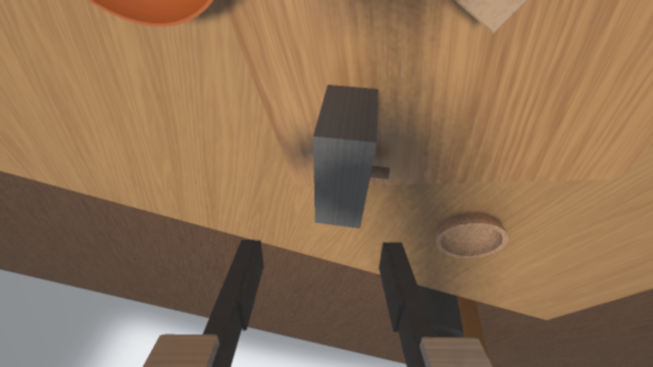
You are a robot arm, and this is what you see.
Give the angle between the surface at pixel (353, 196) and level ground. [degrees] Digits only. 0
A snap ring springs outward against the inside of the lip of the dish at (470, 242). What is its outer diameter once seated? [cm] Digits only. 5.5
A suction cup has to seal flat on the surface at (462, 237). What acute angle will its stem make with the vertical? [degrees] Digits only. 1
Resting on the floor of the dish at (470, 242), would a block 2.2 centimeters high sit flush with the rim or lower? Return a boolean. false
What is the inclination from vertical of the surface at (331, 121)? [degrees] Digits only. 0
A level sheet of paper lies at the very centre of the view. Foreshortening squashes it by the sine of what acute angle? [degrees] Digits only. 42
